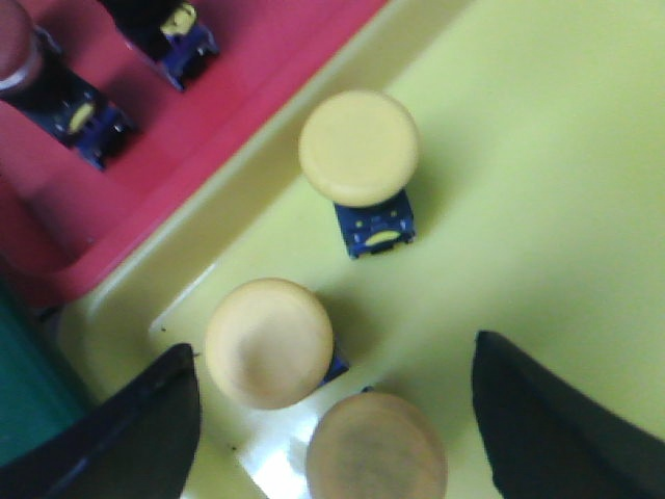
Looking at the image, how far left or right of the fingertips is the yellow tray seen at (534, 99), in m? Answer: 0.090 to the right
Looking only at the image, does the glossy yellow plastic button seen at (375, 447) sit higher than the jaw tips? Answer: no
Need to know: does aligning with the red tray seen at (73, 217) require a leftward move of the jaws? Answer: yes
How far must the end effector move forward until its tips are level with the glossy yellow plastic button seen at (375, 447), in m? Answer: 0.017
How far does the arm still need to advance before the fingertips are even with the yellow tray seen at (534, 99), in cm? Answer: 14.8
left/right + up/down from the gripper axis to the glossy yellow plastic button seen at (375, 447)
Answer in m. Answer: 0.010 to the right; 0.035 down
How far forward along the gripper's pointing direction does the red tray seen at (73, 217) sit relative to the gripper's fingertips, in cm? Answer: 14.2
